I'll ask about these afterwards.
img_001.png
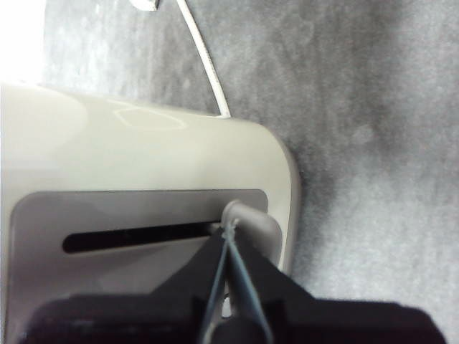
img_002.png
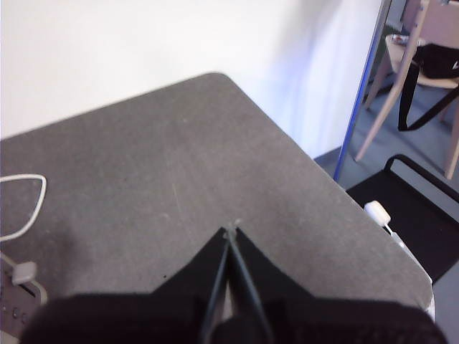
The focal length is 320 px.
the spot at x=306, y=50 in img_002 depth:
1069 millimeters
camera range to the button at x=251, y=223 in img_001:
133 millimeters
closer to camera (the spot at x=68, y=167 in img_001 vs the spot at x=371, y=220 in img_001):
the spot at x=68, y=167 in img_001
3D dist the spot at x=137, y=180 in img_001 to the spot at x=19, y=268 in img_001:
43 millimeters
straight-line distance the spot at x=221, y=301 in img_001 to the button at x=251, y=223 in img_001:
35 millimeters
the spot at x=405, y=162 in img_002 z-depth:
1046 millimeters
